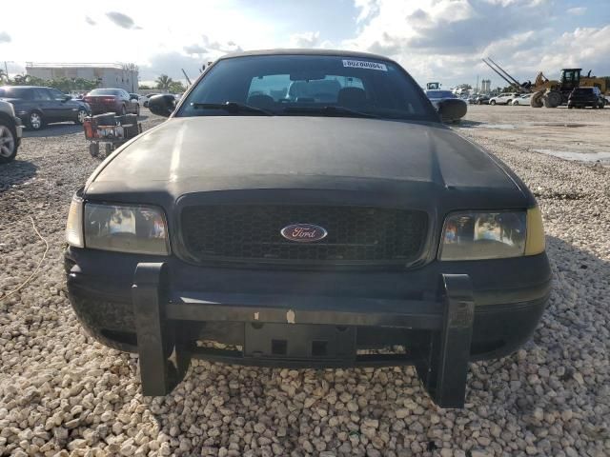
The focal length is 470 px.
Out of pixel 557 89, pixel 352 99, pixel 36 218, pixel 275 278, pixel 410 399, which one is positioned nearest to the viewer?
pixel 275 278

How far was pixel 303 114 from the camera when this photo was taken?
2.81m

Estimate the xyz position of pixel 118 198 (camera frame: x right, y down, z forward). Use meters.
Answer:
(-0.73, -0.12, 1.86)

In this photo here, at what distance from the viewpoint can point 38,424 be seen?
2.00 m

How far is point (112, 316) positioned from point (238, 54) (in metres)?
2.34

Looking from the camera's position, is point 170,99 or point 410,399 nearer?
point 410,399

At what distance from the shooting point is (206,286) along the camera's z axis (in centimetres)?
174

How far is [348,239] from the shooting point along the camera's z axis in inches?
71.2

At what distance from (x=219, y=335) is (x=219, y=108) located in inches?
62.7

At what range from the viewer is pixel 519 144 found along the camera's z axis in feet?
42.0

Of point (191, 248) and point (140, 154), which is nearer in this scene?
point (191, 248)

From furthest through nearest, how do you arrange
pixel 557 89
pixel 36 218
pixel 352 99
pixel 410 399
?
pixel 557 89, pixel 36 218, pixel 352 99, pixel 410 399

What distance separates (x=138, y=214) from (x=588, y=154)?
1158 centimetres

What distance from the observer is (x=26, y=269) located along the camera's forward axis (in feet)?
12.1

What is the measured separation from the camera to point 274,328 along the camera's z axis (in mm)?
1722

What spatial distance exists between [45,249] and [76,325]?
1.67 metres

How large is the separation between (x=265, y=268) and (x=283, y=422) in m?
0.71

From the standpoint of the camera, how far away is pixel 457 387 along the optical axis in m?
1.70

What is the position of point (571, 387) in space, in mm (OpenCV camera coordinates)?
(1301, 775, 2312)

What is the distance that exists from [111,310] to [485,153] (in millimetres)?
1857

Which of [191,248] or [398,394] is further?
[398,394]

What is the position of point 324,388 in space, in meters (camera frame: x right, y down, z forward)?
(0.09, 0.75, 2.20)

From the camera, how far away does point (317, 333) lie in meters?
1.72
